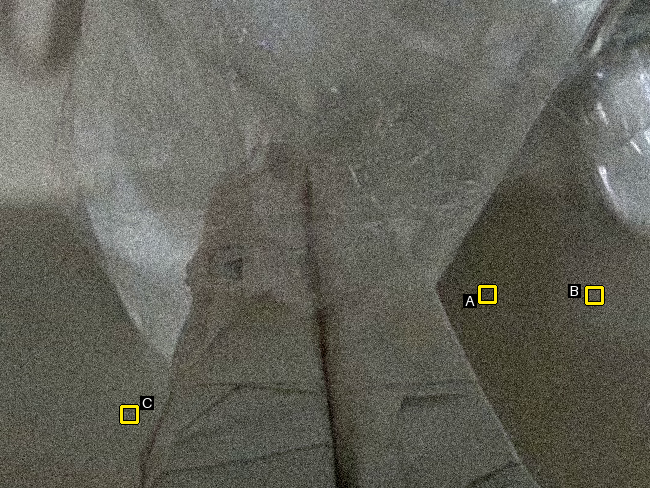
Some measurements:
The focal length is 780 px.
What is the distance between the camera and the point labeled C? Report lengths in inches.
The camera is 9.3 in from the point labeled C.
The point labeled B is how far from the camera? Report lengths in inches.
Close to 10.2 in.
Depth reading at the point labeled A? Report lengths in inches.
I'd estimate 10.2 in.
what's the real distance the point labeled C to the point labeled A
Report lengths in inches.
approx 4.7 in
